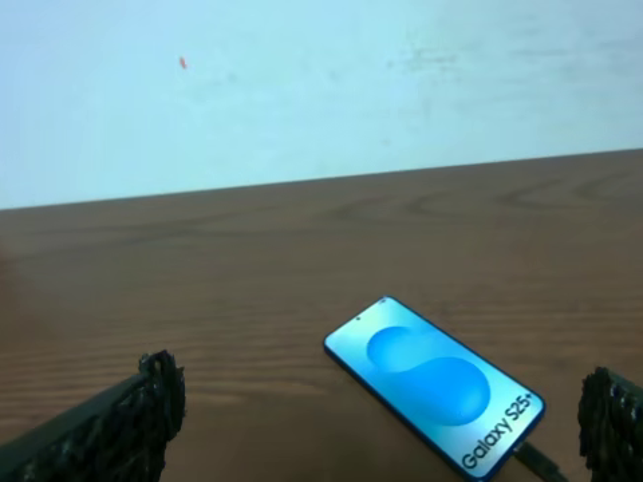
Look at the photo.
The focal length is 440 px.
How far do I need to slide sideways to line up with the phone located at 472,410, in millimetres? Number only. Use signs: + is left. -59
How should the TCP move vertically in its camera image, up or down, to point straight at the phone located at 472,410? down
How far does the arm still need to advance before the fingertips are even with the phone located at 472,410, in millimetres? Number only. 133
